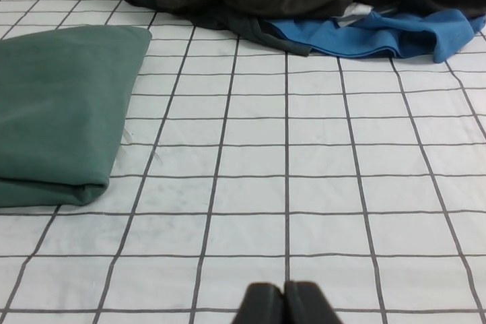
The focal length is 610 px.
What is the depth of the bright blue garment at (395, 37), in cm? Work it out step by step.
True size: about 16.7 cm
Edge pixels: (292, 41), (474, 35)
Apparent size = sqrt((474 - 292)^2 + (41 - 35)^2) = 182 px
Distance from the camera = focal length * true size / apparent size = 610 * 16.7 / 182 = 56.0 cm
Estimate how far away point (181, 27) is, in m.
0.63
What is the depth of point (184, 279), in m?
0.33
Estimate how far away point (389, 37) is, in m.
0.55
